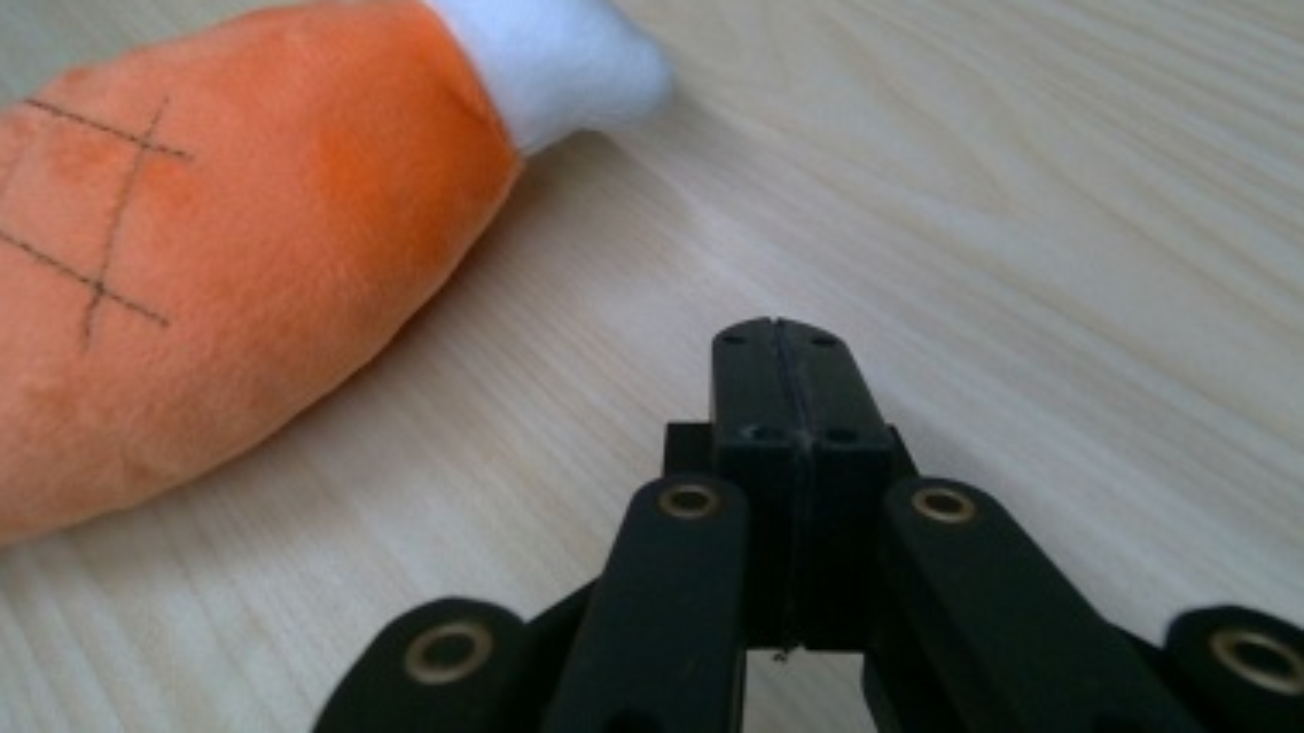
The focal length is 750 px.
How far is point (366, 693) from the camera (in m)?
0.05
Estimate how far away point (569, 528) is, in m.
0.13
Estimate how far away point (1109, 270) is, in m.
0.15
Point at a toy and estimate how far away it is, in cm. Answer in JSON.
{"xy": [228, 235], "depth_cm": 11.2}
